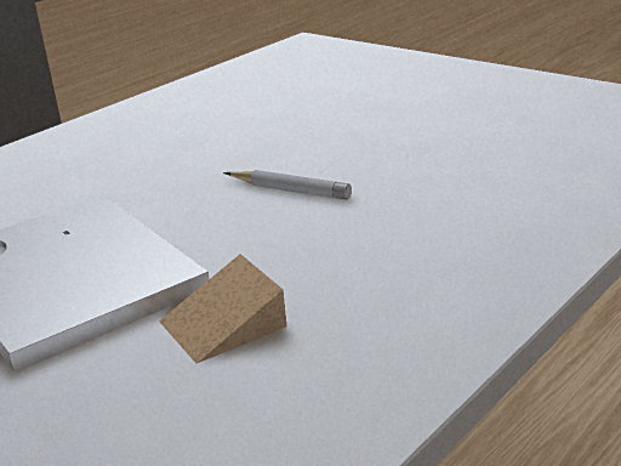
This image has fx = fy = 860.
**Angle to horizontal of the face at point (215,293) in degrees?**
Around 24 degrees

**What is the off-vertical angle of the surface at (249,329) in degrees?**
Around 1 degree

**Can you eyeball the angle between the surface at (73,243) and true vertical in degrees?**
Around 90 degrees

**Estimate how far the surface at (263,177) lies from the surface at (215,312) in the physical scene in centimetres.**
Around 25.6 cm

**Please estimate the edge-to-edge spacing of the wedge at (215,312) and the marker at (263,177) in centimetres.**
Around 17.9 cm

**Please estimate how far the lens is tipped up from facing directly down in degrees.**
Around 62 degrees

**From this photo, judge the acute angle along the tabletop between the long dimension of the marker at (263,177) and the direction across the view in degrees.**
Around 27 degrees

